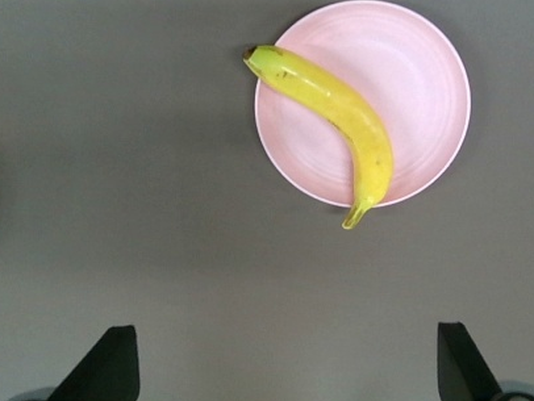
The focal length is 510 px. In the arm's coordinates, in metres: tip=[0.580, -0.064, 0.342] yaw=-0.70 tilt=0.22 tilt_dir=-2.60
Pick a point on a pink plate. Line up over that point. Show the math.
Pink plate: at (425, 94)
Going straight down, the gripper lands at: (330, 107)
Offset right in the picture ≈ 0.087 m
Offset up in the picture ≈ 0.004 m
Picture right, in the arm's axes = (cos(yaw), sin(yaw)) = (cos(-0.70), sin(-0.70)) = (0.765, -0.644)
Picture up, in the arm's axes = (-sin(yaw), cos(yaw)) = (0.644, 0.765)
Move = offset right × picture right + offset up × picture up = 0.087 × (0.765, -0.644) + 0.004 × (0.644, 0.765) = (0.069, -0.053) m
Goal = tip + move = (0.580, -0.064) + (0.069, -0.053) = (0.649, -0.117) m
Length of the move = √(0.069² + (-0.053)²) = 0.087 m
Lined up already (within 0.02 m)? 0.087 ≥ 0.02, so no
